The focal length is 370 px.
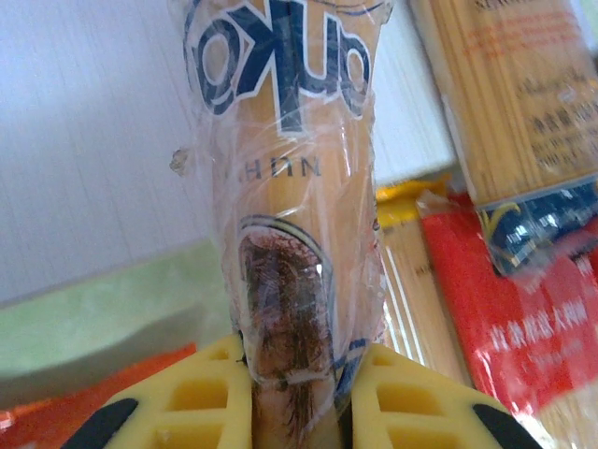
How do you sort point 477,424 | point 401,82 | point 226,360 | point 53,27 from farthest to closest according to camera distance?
point 401,82 → point 53,27 → point 226,360 → point 477,424

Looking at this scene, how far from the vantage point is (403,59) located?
6.78 inches

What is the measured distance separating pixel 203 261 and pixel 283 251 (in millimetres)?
147

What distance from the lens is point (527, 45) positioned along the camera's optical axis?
0.15m

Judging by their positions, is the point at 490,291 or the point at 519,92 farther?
the point at 490,291

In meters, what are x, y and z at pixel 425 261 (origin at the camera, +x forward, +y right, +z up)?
(0.204, 0.071, -0.021)

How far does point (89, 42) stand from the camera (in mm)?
141

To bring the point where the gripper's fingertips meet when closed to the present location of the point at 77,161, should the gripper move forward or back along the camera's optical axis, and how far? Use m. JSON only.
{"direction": "forward", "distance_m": 0.039}

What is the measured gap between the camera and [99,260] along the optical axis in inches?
5.19

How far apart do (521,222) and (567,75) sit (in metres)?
0.07

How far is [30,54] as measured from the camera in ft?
0.44

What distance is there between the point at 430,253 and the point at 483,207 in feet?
0.17

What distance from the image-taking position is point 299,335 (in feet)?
0.22

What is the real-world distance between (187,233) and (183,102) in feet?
0.17

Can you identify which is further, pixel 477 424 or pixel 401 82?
pixel 401 82

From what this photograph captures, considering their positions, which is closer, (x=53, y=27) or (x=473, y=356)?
(x=53, y=27)

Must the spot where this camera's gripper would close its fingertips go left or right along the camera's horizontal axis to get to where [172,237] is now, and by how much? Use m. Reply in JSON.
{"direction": "left", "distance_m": 0.049}

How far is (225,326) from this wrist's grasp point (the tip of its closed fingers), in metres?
0.12

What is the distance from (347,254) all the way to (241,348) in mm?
35

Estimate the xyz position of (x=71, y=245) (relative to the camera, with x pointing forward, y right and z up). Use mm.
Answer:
(130, -82, -8)

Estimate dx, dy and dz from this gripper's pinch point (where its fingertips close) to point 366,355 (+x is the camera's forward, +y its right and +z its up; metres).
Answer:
(-0.015, 0.014, 0.001)

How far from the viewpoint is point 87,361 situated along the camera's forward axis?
184 mm

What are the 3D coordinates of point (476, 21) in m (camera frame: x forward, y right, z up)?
(0.154, 0.076, 0.086)

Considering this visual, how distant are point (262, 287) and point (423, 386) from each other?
0.04 m

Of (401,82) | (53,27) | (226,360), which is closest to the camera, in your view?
(226,360)

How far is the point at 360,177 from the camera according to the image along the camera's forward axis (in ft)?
0.24

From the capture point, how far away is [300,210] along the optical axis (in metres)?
0.07
